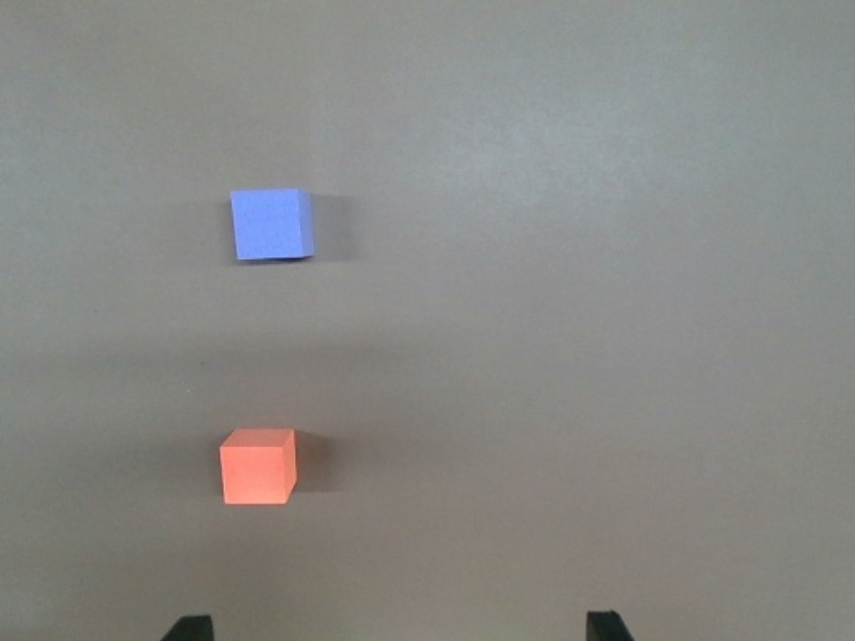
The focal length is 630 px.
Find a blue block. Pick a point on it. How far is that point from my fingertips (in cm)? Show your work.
Where the fingertips would meet: pixel (401, 623), depth ≈ 16.4 cm
Blue block: pixel (270, 219), depth ≈ 56.5 cm
Forward = object depth − fingertip depth = 56.5 − 16.4 = 40.1 cm
Right of the fingertips ≈ -14.4 cm
Down from the fingertips ≈ -21.7 cm
Total distance = √(forward² + right² + down²) = √(40.1² + (-14.4)² + (-21.7)²) = 47.8 cm
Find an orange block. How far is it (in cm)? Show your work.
Position in the image: (260, 465)
Edges: (222, 466), (296, 466)
Size in pixels = 296 − 222 = 74 px
Real size ≈ 7.2 cm
Distance = focal length × real size ÷ size in pixels = 630 × 7.2 ÷ 74 = 61.3 cm
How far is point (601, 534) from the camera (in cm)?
71.0
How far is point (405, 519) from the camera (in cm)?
70.3
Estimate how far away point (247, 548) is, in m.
0.710
